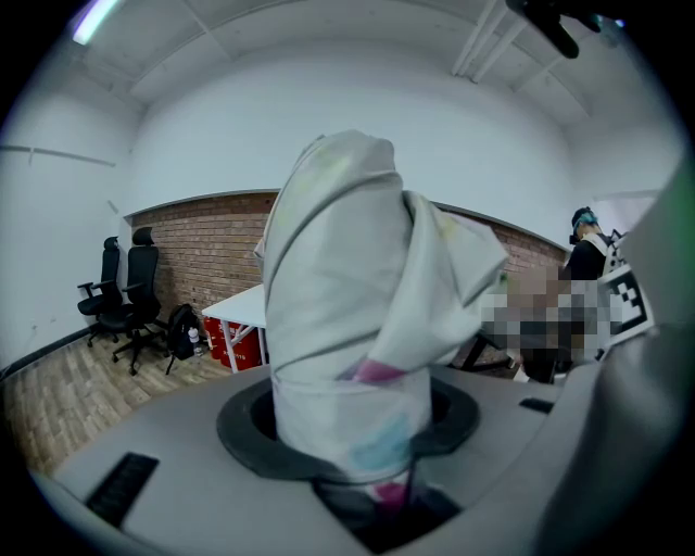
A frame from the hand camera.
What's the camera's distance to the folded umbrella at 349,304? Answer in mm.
Roughly 59 mm.
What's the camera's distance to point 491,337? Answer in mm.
Roughly 618 mm.
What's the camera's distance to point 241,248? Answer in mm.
Roughly 1176 mm.
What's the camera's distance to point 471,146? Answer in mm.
Roughly 841 mm.
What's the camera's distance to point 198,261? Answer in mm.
Roughly 1217 mm.
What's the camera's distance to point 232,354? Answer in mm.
Roughly 799 mm.
